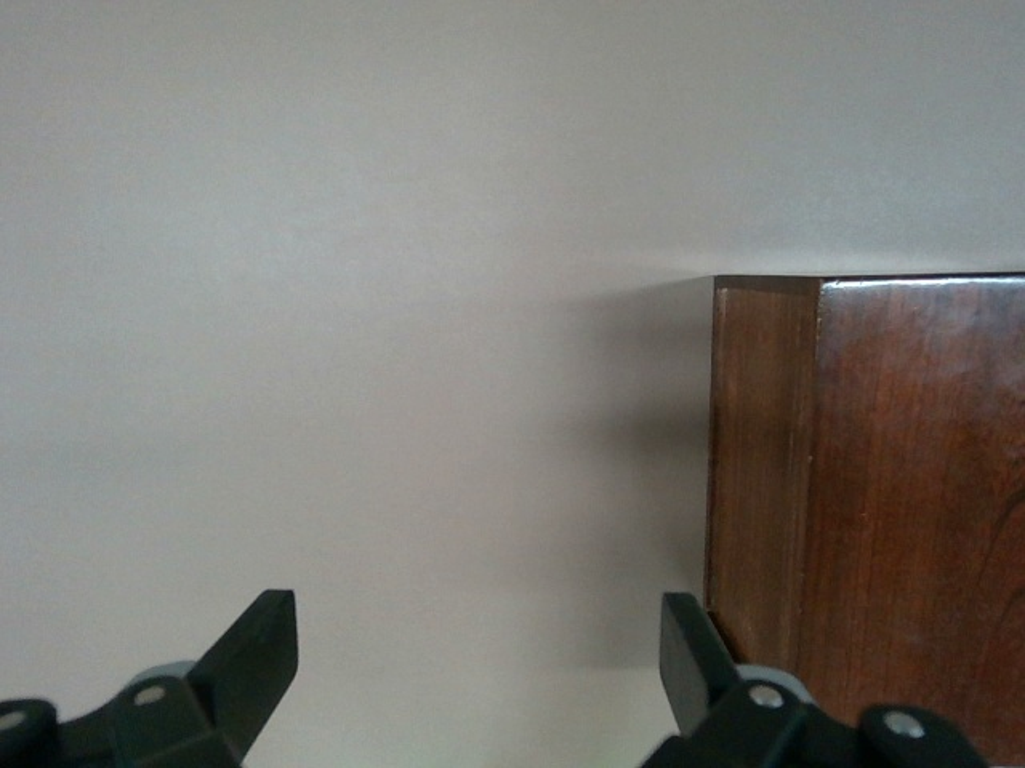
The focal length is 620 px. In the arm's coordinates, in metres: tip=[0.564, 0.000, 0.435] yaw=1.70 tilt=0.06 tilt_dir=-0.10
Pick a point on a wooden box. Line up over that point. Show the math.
Wooden box: at (867, 568)
Spot straight below the gripper: (513, 388)
Gap right in the picture ≈ 0.234 m
Gap up in the picture ≈ -0.093 m
Picture right, in the arm's axes = (cos(yaw), sin(yaw)) = (cos(1.70), sin(1.70)) = (-0.129, 0.992)
Picture up, in the arm's axes = (-sin(yaw), cos(yaw)) = (-0.992, -0.129)
Move = gap right × picture right + gap up × picture up = 0.234 × (-0.129, 0.992) + (-0.093) × (-0.992, -0.129) = (0.062, 0.244) m
Target = tip + move = (0.564, 0.000) + (0.062, 0.244) = (0.626, 0.244) m
Length of the move = √(0.062² + 0.244²) = 0.252 m
Lined up already (within 0.02 m)? 0.252 ≥ 0.02, so no
